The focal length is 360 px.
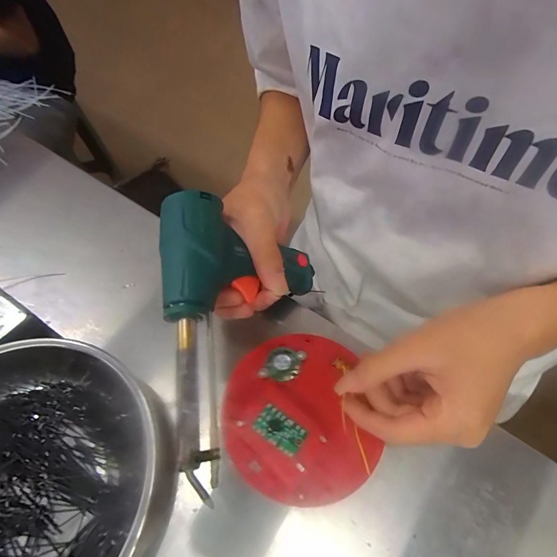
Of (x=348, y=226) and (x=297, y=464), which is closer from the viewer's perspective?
(x=297, y=464)

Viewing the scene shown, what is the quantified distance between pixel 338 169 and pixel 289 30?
114mm

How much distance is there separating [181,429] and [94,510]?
10.7 cm

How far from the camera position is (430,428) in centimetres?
21.2

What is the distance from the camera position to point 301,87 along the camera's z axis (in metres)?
0.32

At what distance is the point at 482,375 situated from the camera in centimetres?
21.2

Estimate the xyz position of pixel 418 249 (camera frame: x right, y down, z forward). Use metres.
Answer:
(0.121, -0.025, 0.308)

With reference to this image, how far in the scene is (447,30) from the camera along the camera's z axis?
186mm

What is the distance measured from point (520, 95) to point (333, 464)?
0.25 metres

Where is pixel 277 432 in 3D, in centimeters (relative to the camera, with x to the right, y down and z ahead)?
(-0.1, 10.8, 25.0)

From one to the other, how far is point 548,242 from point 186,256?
239 millimetres

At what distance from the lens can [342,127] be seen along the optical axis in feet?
0.88

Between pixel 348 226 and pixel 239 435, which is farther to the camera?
pixel 348 226

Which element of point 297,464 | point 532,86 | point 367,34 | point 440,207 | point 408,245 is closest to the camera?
point 532,86

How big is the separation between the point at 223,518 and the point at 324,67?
0.49 metres

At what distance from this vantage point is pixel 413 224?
29.8 cm

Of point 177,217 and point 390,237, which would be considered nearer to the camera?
point 177,217

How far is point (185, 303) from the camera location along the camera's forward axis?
0.22m

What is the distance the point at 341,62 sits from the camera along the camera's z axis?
0.24 metres

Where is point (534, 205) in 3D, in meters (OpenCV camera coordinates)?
(0.161, -0.046, 0.222)

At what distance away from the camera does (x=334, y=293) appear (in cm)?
38.4

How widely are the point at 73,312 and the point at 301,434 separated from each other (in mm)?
239

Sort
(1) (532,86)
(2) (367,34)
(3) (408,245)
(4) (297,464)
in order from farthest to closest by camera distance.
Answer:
(3) (408,245)
(4) (297,464)
(2) (367,34)
(1) (532,86)
